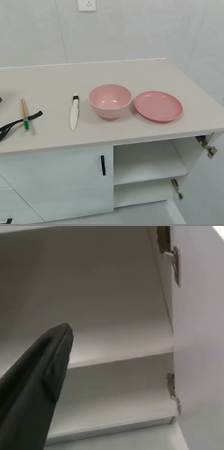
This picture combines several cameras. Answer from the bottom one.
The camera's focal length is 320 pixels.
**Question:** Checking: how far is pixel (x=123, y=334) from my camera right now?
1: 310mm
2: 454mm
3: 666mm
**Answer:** 3

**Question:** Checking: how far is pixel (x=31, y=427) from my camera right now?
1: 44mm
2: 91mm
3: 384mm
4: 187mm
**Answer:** 2

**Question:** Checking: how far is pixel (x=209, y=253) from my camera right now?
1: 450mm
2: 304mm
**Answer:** 2

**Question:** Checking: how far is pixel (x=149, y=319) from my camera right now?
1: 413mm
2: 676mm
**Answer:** 2

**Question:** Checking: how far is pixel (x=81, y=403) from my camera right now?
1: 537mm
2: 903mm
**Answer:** 2

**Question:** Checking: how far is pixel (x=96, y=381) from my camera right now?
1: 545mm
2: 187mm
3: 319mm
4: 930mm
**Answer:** 4

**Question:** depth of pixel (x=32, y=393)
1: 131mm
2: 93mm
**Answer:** 2

